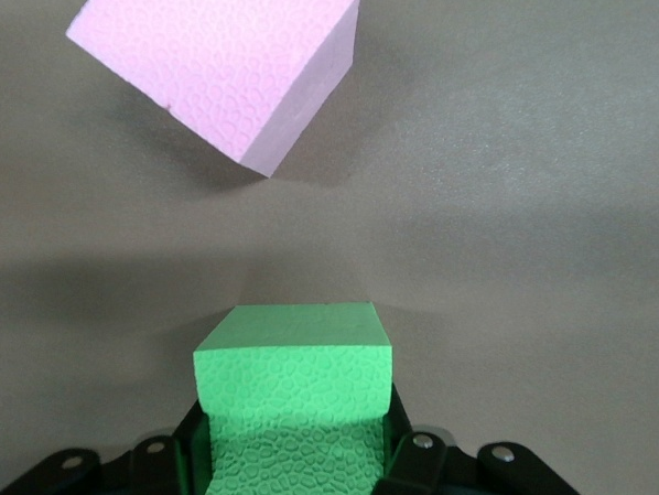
Operator: What's the distance from my viewpoint to pixel (493, 150)?
Robot: Roughly 183 mm.
Operator: Give the range difference of pixel (309, 243) relative to pixel (212, 400).
Robot: 58 mm behind.
Operator: Along the viewing direction, how far away is pixel (191, 491)?
Robot: Approximately 119 mm.
Operator: Compute the depth of pixel (152, 200) in camera coordinates.
Robot: Maybe 184 mm.
